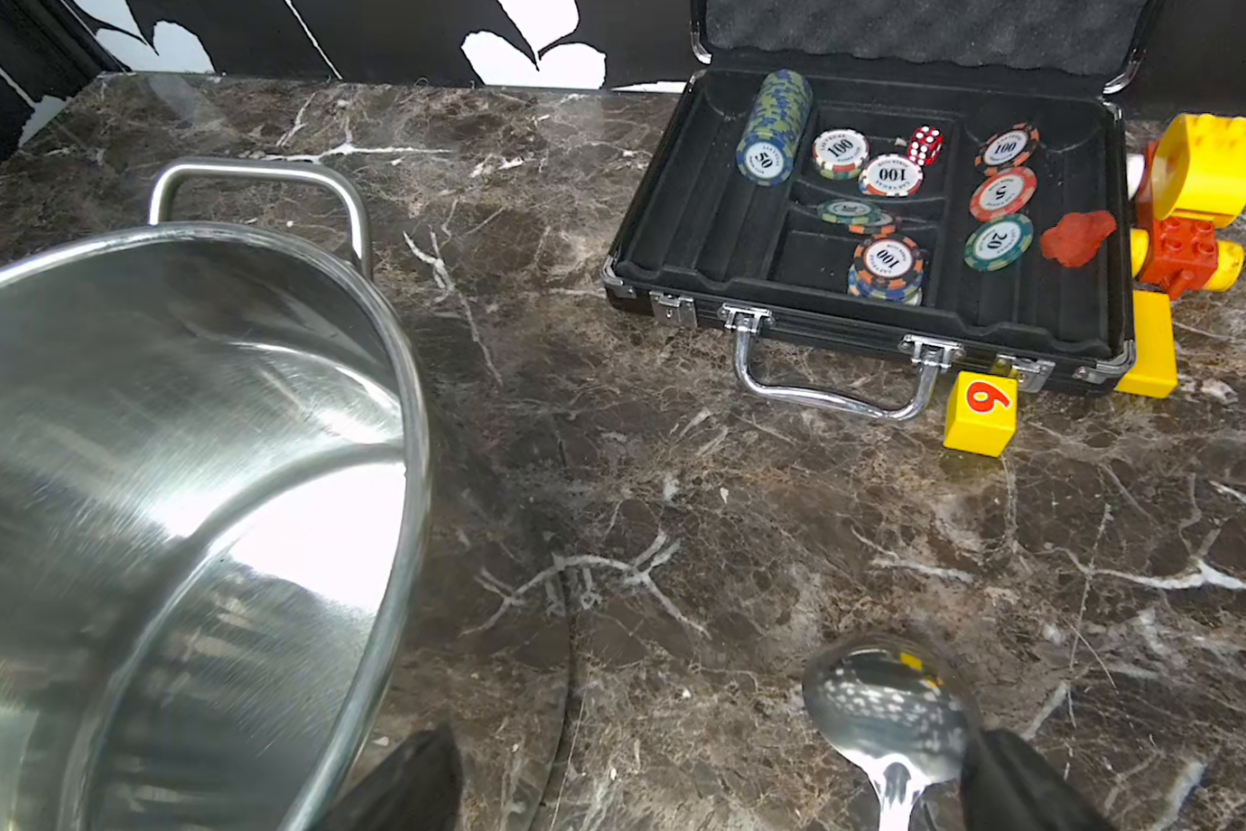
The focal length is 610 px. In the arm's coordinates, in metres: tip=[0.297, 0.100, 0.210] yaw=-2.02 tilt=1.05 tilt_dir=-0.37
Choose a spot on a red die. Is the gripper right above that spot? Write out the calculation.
Red die: pixel (925, 144)
Going straight down, the gripper lands at: (761, 804)
Gap right in the picture ≈ 0.123 m
Gap up in the picture ≈ 0.341 m
Picture right, in the arm's axes = (cos(yaw), sin(yaw)) = (cos(-2.02), sin(-2.02)) = (-0.434, -0.901)
Picture up, in the arm's axes = (-sin(yaw), cos(yaw)) = (0.901, -0.434)
Move = gap right × picture right + gap up × picture up = 0.123 × (-0.434, -0.901) + 0.341 × (0.901, -0.434) = (0.254, -0.259) m
Target = tip + move = (0.297, 0.100) + (0.254, -0.259) = (0.551, -0.159) m
Length of the move = √(0.254² + (-0.259)²) = 0.363 m
Lined up (within 0.02 m)? 0.363 ≥ 0.02, so no
